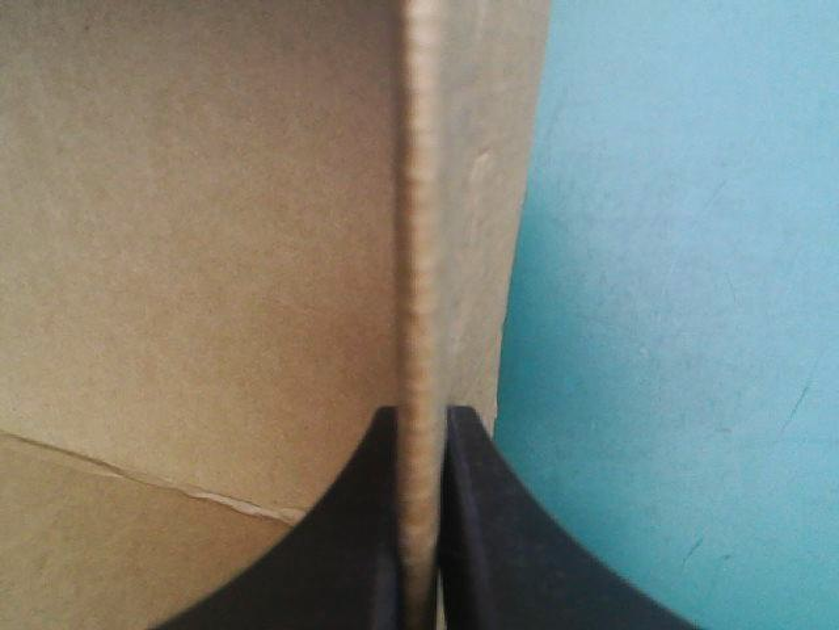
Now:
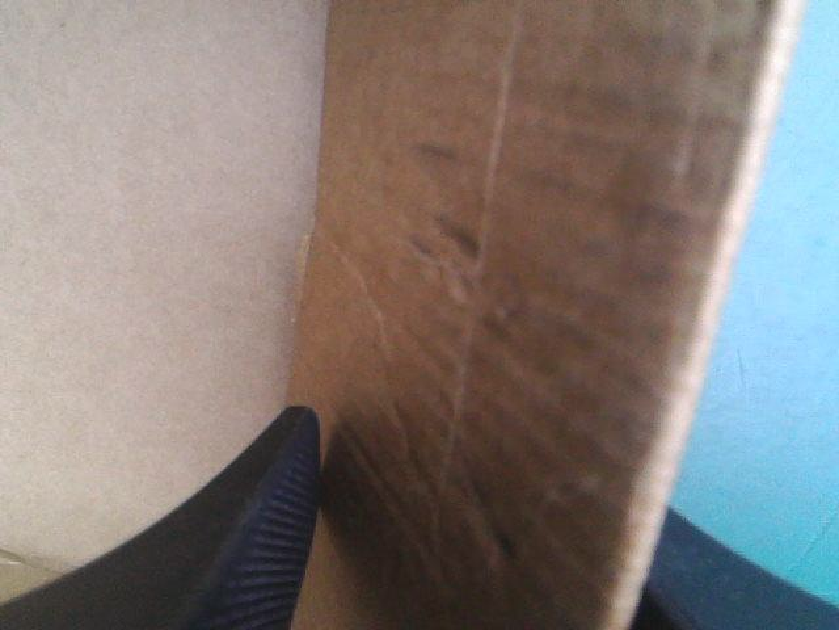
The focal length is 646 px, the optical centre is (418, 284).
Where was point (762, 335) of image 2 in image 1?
[760, 265]
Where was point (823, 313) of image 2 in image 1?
[798, 250]
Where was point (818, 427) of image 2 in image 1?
[807, 326]
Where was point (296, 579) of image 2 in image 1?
on the gripper
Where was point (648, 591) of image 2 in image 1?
on the gripper
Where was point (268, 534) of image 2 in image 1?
on the gripper
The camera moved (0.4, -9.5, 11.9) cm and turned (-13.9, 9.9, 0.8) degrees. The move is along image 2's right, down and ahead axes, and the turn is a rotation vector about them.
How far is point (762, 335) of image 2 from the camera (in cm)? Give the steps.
Match in image 1: (760, 265)
Lens distortion: small
Without the rotation = (760, 265) rotated by (13.9, -9.9, -0.8) degrees = (636, 107)
Disparity in y = 107 - 335 = -228 px
Pixels from centre = 107 - 284 = -177 px
Depth = (focal length * move down - pixels from centre * move ahead) / disparity = (646 * (-9.5) - (-177) * 11.9) / (-228) = (-6137 - (-2106.3)) / (-228) = -4030.7 / (-228) = 17.7 cm
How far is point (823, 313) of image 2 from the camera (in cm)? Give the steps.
Match in image 1: (798, 250)
Lens distortion: small
Without the rotation = (798, 250) rotated by (13.9, -9.9, -0.8) degrees = (671, 92)
Disparity in y = 92 - 313 = -221 px
Pixels from centre = 92 - 284 = -192 px
Depth = (focal length * move down - pixels from centre * move ahead) / disparity = (646 * (-9.5) - (-192) * 11.9) / (-221) = (-6137 - (-2284.8)) / (-221) = -3852.2 / (-221) = 17.4 cm
